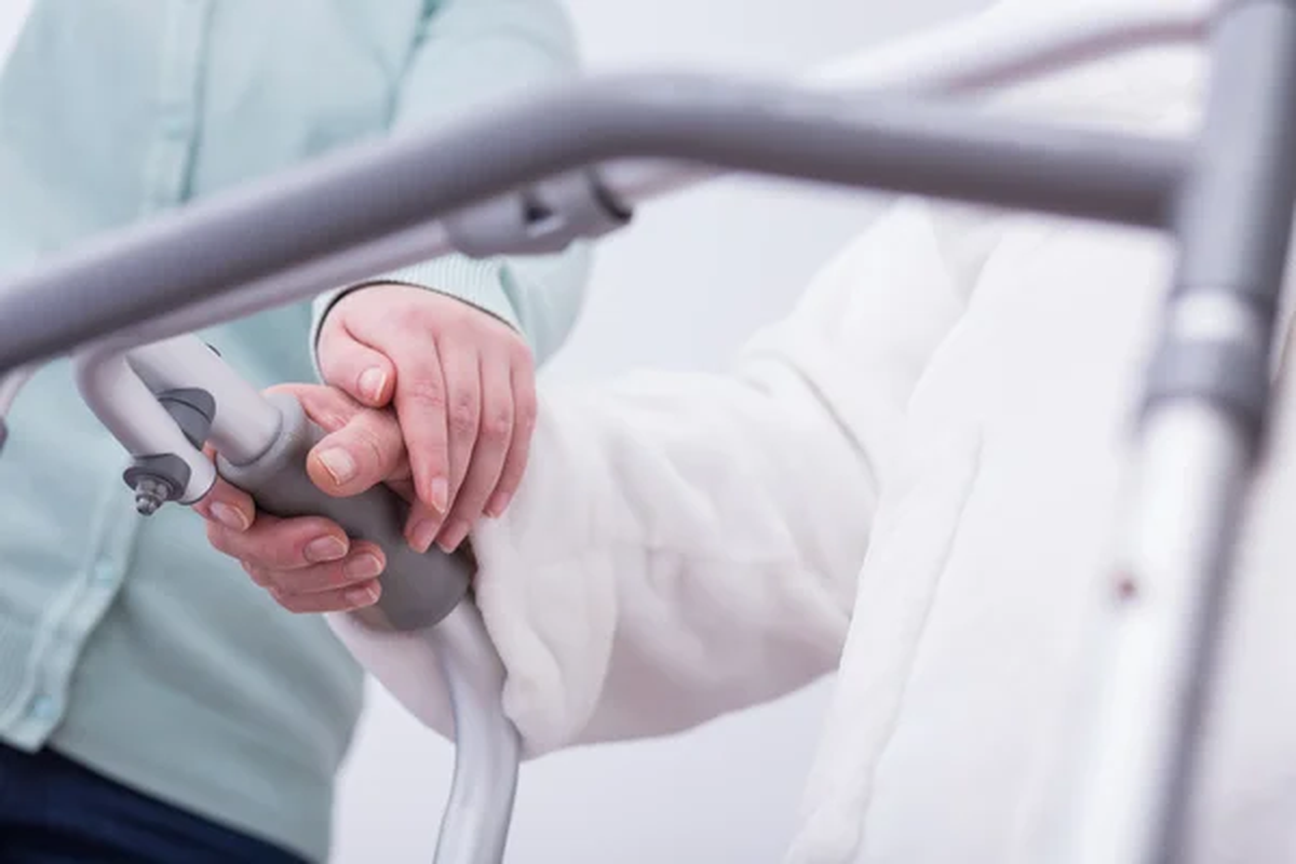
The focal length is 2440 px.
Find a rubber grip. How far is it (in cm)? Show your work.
Location: (357, 519)
Edges: (266, 450), (450, 612)
Size in the image = √((450 − 266)² + (612 − 450)²) = 245 px
Physical size ≈ 10.5 cm
Depth = focal length × physical size / size in the image = 2440 × 10.5 / 245 = 104.6 cm
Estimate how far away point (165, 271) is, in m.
0.75
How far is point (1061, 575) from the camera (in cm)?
94.7
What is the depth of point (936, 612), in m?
0.99
